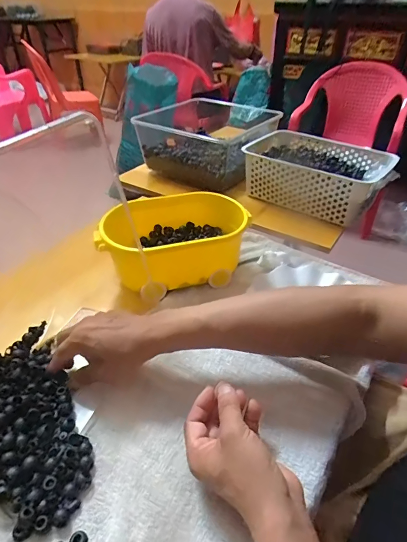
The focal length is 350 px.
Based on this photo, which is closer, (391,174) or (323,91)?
(391,174)

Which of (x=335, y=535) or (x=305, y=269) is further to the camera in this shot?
(x=305, y=269)

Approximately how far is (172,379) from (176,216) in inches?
12.54

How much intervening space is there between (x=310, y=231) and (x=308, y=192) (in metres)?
0.101

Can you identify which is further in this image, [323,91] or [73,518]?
[323,91]

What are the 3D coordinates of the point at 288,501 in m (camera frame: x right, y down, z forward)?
(0.069, 0.186, 0.285)

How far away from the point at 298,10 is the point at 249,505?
2219 millimetres

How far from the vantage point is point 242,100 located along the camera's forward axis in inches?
81.37

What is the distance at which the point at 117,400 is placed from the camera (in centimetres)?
43.5

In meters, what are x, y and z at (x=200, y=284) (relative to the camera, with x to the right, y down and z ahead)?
(-0.005, 0.021, 0.574)

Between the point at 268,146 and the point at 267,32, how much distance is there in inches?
69.58

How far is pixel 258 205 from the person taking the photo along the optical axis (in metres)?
0.866

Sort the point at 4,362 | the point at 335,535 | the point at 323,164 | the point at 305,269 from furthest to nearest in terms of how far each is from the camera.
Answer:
1. the point at 323,164
2. the point at 305,269
3. the point at 4,362
4. the point at 335,535

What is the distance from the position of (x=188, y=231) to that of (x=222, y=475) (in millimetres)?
426

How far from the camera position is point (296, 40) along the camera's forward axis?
1704 millimetres

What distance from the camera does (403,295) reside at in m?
0.345

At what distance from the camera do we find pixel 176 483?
0.361 metres

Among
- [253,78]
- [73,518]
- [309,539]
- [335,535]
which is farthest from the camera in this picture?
[253,78]

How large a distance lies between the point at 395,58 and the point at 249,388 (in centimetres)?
254.3

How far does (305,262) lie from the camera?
657 millimetres

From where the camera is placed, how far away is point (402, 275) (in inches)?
66.15

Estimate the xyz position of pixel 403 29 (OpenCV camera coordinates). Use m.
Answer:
(1.052, -1.274, 1.849)

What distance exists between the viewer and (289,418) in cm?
43.4
